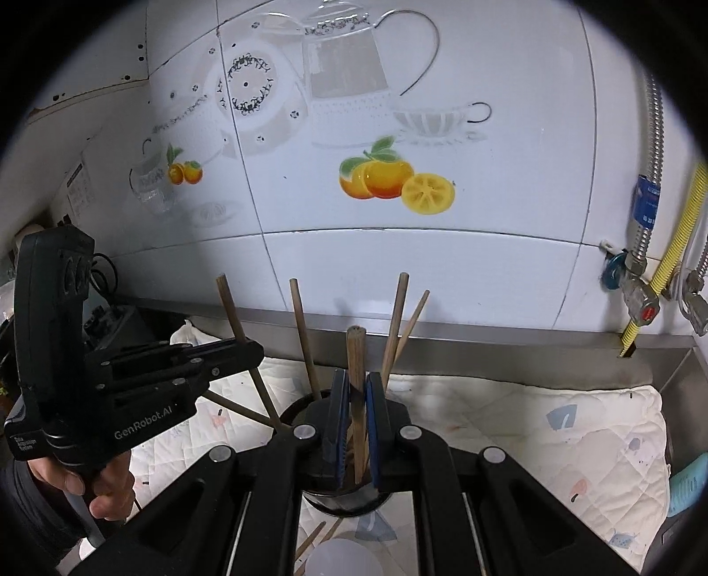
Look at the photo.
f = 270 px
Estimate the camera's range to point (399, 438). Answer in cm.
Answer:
Approx. 7.5 cm.
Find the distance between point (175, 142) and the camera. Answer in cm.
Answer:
Approx. 22.2 cm.
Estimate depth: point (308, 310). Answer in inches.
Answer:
Approx. 13.2 in.
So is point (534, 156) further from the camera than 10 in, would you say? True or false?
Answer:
False.
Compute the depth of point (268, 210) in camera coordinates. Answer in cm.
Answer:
Approx. 26.0 cm.
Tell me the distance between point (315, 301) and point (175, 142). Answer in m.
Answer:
Approx. 0.266 m.
